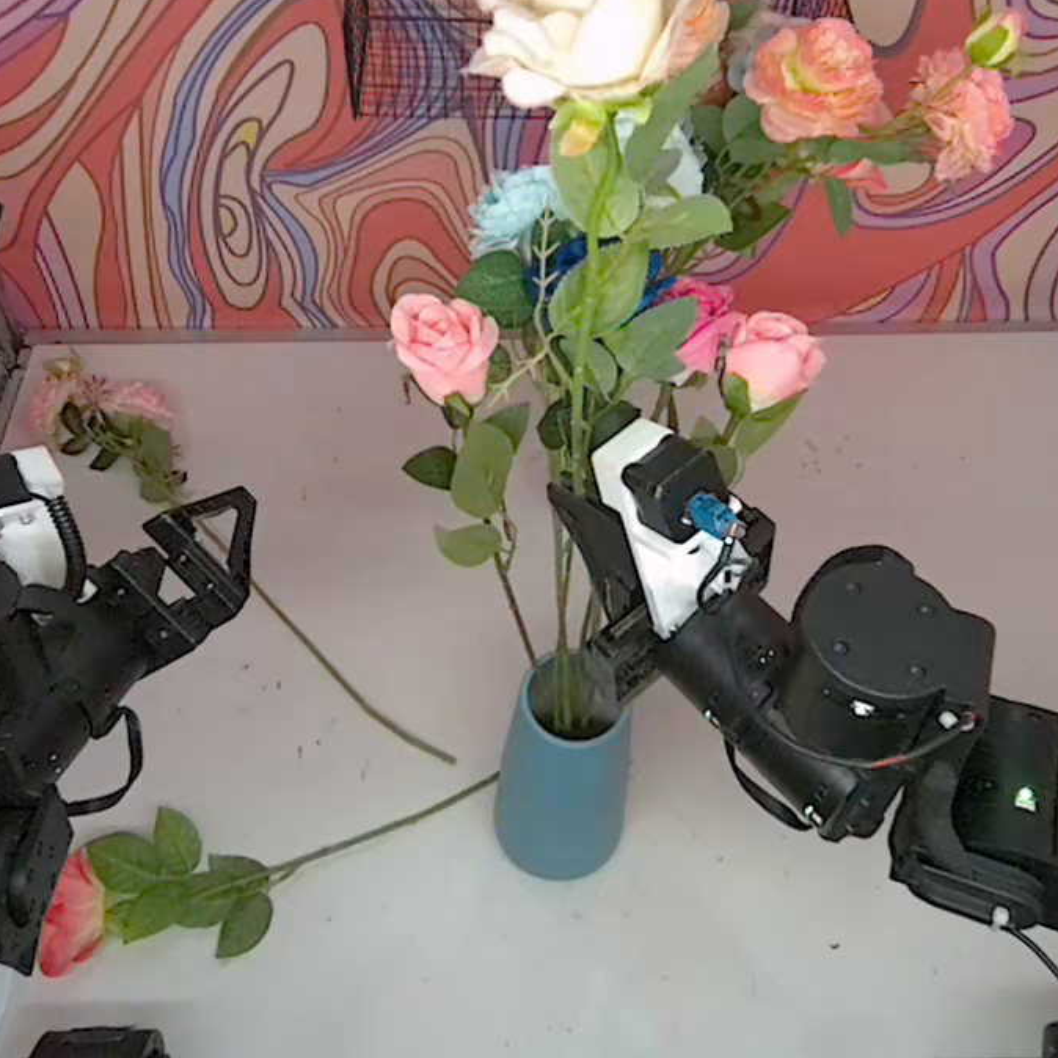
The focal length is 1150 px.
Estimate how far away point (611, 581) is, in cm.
52.1
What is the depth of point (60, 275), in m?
1.211
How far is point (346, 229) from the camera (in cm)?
118.6
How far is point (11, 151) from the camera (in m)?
1.096
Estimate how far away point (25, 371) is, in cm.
121.4
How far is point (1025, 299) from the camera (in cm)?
127.5
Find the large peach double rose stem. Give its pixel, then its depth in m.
(817, 101), 0.667 m
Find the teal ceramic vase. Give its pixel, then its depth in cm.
(559, 813), 89.1 cm
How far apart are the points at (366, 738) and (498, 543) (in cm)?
33.0
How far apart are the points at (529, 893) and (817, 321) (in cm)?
71.7
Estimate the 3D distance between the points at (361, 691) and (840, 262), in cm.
68.7
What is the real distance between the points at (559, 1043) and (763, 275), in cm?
78.2
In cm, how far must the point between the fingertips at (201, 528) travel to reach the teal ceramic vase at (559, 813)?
37.7
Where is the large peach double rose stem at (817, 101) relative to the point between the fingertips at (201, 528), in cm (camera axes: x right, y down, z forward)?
36.6, -25.0, -3.6
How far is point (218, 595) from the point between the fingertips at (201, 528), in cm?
10.5
